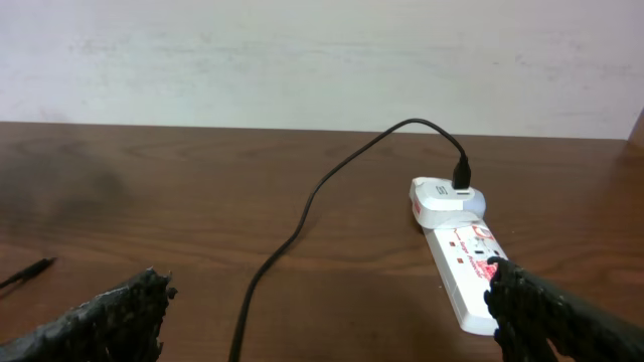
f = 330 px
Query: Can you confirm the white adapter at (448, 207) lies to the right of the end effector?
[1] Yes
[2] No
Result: [1] Yes
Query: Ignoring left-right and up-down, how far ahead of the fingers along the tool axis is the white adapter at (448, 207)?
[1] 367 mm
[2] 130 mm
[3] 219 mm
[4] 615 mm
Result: [3] 219 mm
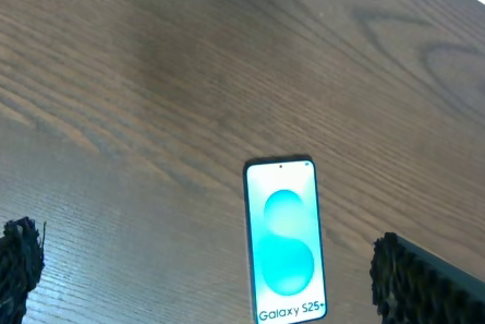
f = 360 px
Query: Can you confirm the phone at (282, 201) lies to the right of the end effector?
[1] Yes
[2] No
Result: [1] Yes
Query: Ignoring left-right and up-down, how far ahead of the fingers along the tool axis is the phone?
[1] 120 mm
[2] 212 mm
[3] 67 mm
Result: [2] 212 mm
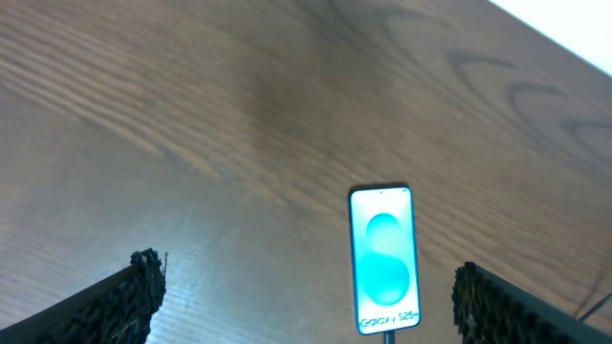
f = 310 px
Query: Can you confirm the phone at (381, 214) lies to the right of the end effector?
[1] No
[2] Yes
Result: [2] Yes
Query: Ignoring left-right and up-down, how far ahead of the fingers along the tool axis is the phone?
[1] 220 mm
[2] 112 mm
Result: [1] 220 mm
